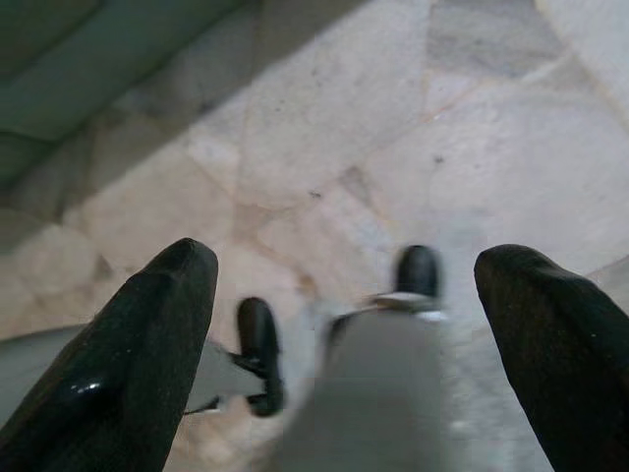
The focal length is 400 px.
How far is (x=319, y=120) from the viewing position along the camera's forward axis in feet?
2.19

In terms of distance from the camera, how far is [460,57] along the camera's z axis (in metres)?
0.61

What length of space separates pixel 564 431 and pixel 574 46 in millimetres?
677

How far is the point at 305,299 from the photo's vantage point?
26.44 inches

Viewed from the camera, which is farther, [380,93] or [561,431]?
[380,93]

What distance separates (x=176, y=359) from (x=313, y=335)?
2.009 ft

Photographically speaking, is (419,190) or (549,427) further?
(419,190)

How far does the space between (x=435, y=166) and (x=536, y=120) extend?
0.15m

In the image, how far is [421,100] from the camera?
625 millimetres

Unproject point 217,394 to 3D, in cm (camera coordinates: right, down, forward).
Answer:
(-11.3, 18.7, 46.2)

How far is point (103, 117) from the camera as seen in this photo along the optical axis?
0.84 metres

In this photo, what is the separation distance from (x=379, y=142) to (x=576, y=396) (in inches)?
23.80

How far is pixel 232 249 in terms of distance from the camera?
2.321ft

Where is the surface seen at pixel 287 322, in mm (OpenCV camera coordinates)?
(-47, 151, 680)

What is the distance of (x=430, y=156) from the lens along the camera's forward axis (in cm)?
62.1

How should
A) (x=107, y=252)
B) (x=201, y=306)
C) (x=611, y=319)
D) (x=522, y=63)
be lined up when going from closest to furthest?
(x=611, y=319) → (x=201, y=306) → (x=522, y=63) → (x=107, y=252)

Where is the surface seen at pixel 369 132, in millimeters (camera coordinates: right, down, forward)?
(88, -163, 645)

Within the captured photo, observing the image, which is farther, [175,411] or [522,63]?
[522,63]

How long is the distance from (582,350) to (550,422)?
18 millimetres

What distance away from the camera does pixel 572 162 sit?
0.57 m

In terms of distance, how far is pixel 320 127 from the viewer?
666 millimetres

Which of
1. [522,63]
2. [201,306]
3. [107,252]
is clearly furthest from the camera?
[107,252]

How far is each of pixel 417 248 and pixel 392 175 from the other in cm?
12.1
